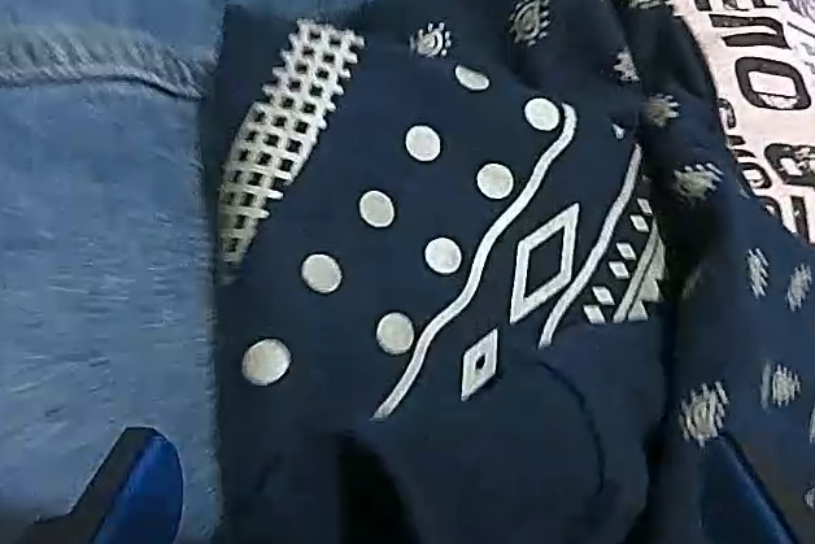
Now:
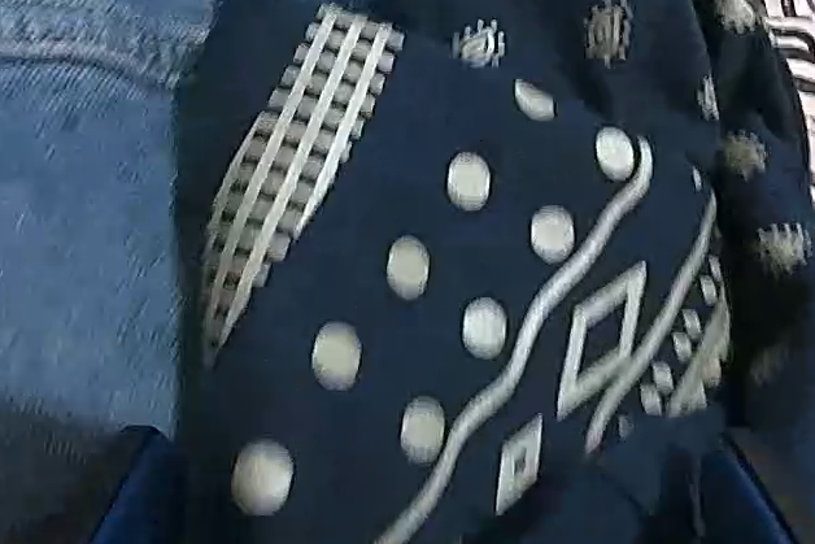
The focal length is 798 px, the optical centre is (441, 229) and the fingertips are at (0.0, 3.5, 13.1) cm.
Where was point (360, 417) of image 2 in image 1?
[342, 323]
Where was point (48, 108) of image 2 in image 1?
[100, 114]
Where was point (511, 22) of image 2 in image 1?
[457, 23]
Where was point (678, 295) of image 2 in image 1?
[610, 228]
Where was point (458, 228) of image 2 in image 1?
[416, 181]
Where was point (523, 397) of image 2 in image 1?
[479, 308]
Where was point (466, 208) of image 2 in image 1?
[422, 165]
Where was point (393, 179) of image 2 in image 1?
[361, 145]
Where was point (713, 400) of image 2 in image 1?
[651, 312]
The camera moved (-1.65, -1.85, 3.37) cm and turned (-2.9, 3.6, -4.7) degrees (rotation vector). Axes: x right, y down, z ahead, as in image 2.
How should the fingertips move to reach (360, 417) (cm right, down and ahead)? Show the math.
In image 1: (342, 323)
Lens distortion: small
Without the rotation = (342, 323) rotated by (2.9, -3.6, 4.7) degrees = (285, 273)
Parallax in y = 273 − 417 = -144 px
Pixels from centre = 273 − 229 = 44 px
Depth = (focal length × move down − pixels from centre × move ahead) / parallax = (798 × (-1.85) − 44 × 3.37) / (-144) = (-1476.3 − 148.28) / (-144) = -1624.58 / (-144) = 11.3 cm
Right of the camera = (x − centre x) × depth / focal length = (360 − 441) × 11.3 / 798 = -1.1 cm
Down from the camera = (y − centre y) × depth / focal length = (417 − 229) × 11.3 / 798 = 2.7 cm
Offset = (right, down, depth) − fingertips = (-1.1, 2.7, 11.3) − (0.0, 3.5, 13.1) = (-1.1, -0.8, -1.8) cm
Would closing now pinch that exact spot? maybe
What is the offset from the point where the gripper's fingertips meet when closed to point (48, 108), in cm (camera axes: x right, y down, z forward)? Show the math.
In image 1: (100, 114)
Lens distortion: noticeable, but triangulation still works here
Without the rotation = (100, 114) rotated by (2.9, -3.6, 4.7) degrees = (48, 38)
Parallax in y = 38 − 108 = -70 px
Pixels from centre = 38 − 229 = -191 px
Depth = (focal length × move down − pixels from centre × move ahead) / parallax = (798 × (-1.85) − (-191) × 3.37) / (-70) = (-1476.3 − (-643.67)) / (-70) = -832.63 / (-70) = 11.9 cm
Right of the camera ≈ -6.5 cm
Down from the camera ≈ -2.0 cm
Offset = (right, down, depth) − fingertips = (-6.5, -2.0, 11.9) − (0.0, 3.5, 13.1) = (-6.5, -5.5, -1.2) cm
Would closing now pinch that exact spot? no
